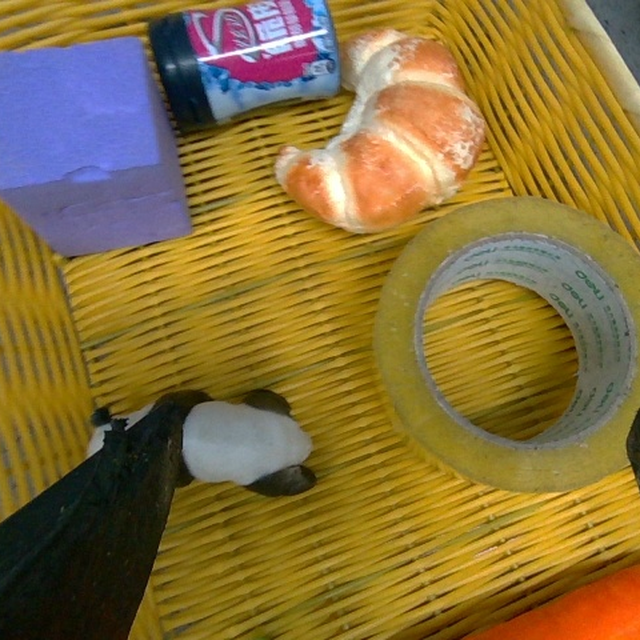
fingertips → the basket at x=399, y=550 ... 5 inches
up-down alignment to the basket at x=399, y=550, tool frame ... down 5 inches
